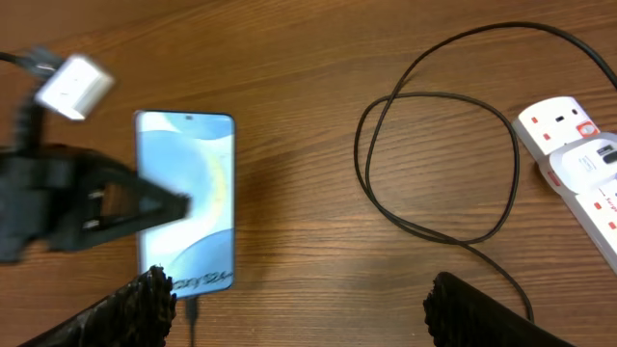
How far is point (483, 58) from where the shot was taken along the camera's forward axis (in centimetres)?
40.2

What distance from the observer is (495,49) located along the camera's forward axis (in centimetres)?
40.1

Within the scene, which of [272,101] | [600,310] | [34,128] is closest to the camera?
[34,128]

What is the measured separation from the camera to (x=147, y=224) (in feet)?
0.759

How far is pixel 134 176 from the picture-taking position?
22.2cm

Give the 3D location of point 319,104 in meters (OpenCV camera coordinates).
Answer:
(0.019, -0.095, 0.440)

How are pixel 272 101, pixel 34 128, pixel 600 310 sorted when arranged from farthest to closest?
1. pixel 272 101
2. pixel 600 310
3. pixel 34 128

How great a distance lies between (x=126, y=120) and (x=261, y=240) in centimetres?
30.6

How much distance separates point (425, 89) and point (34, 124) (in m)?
0.402

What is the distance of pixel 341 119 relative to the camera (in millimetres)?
428

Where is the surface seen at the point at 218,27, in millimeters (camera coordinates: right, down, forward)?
(-142, -236, 507)

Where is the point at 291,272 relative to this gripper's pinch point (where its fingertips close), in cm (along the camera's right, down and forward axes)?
(-1.8, 9.4, 30.7)

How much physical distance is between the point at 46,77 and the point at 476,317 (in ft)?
0.818

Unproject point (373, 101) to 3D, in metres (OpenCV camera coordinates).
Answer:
(0.092, -0.096, 0.423)

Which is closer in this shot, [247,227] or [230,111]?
[247,227]

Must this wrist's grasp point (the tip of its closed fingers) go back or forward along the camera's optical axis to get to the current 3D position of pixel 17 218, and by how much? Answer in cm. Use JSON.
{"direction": "forward", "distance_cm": 7.8}

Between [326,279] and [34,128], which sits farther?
[326,279]

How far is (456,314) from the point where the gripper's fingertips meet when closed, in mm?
42

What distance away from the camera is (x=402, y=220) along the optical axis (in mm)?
384

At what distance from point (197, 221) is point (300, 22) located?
0.352 metres

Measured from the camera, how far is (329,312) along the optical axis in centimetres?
38.2

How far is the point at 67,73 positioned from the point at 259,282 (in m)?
0.311

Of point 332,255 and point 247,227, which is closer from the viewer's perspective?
point 332,255

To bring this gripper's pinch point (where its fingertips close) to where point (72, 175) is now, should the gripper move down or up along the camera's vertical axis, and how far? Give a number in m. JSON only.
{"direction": "up", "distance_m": 0.033}

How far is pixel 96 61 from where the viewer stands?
55.1cm

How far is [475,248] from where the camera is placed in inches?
14.23

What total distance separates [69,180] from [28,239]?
0.127ft
